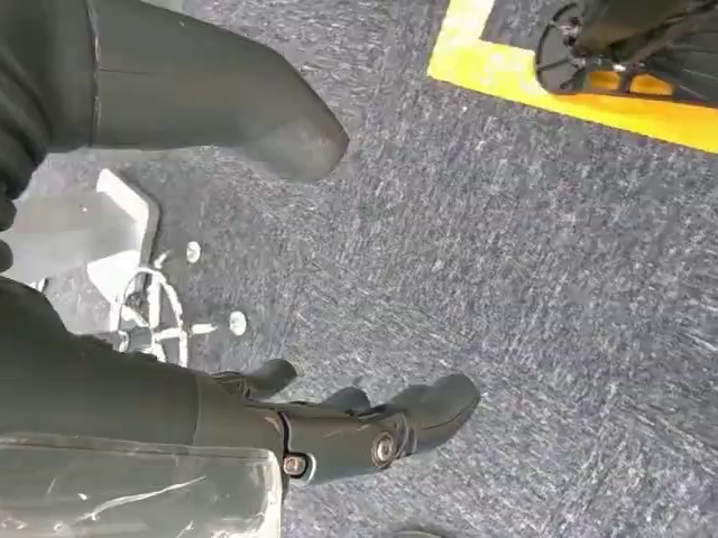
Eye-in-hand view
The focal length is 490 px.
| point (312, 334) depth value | 0.825 m |
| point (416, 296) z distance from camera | 0.701 m |
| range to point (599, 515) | 0.570 m |
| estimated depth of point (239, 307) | 0.932 m |
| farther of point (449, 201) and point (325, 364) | Point (325, 364) |
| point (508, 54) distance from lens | 0.607 m |
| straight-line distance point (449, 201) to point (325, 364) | 0.342 m |
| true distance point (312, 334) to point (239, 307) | 0.190 m |
